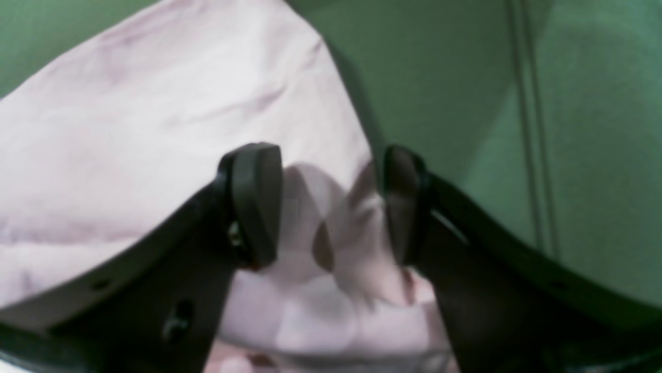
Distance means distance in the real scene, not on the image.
the spot at pixel <340, 280> → the spot at pixel <295, 198> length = 3.5 centimetres.
the spot at pixel <340, 280> camera range = 10.5 centimetres.
the spot at pixel <324, 338> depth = 9.8 centimetres.
